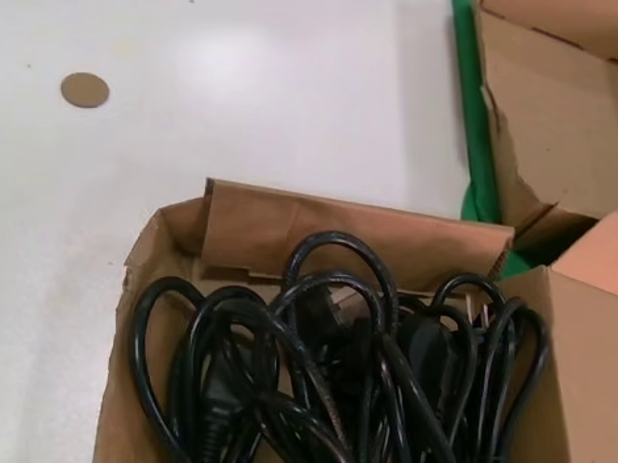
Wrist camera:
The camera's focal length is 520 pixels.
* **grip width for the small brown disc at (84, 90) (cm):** 2.7
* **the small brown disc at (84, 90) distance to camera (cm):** 30.7
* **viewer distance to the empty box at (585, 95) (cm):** 45.4
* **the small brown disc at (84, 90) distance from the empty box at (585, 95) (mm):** 400
